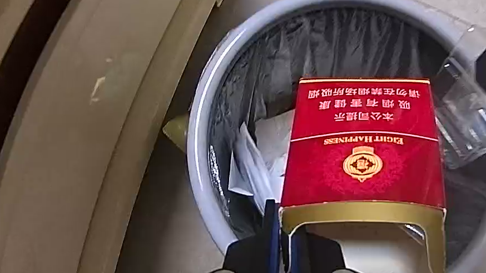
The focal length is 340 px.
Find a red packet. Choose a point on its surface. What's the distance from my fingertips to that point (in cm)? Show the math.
Where the fingertips would meet: pixel (284, 222), depth ≈ 13.1 cm
Red packet: pixel (364, 148), depth ≈ 11.4 cm
Ahead = object depth - fingertip depth = 11.4 - 13.1 = -1.7 cm
Right of the fingertips ≈ 2.7 cm
Down from the fingertips ≈ -2.9 cm
Distance = sqrt(ahead^2 + right^2 + down^2) = sqrt((-1.7)^2 + 2.7^2 + (-2.9)^2) = 4.3 cm
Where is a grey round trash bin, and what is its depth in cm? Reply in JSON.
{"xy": [339, 30], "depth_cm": 28.2}
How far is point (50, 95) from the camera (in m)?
0.208
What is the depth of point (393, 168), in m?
0.108
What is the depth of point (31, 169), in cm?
20.4
